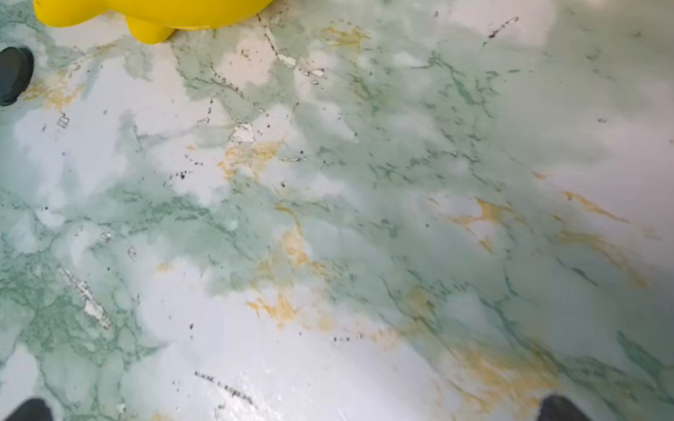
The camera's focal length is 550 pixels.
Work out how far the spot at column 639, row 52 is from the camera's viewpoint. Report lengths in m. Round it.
0.18 metres

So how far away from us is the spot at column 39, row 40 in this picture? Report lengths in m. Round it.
0.30 metres

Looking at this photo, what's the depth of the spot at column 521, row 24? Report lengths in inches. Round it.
8 inches

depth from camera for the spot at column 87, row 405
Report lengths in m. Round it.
0.24 metres

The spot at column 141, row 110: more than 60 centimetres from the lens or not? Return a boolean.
False

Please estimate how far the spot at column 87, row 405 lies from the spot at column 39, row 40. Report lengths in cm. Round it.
19 centimetres

